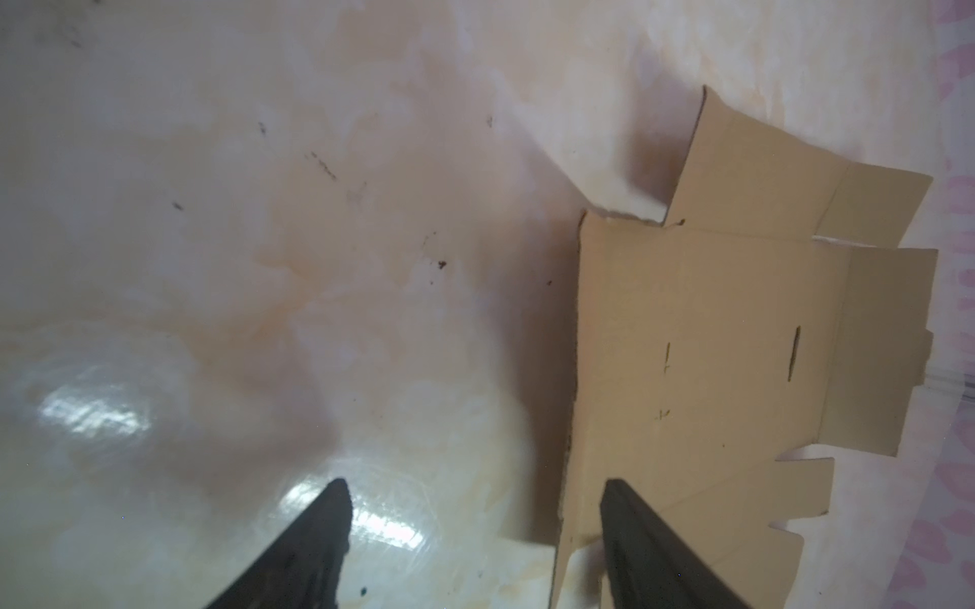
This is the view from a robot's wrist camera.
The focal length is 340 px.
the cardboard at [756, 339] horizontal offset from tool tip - right 18.4 centimeters
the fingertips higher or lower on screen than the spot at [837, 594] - higher
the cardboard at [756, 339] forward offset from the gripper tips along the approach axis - 12.7 centimeters
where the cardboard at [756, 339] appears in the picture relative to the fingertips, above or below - above
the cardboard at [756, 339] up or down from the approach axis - down
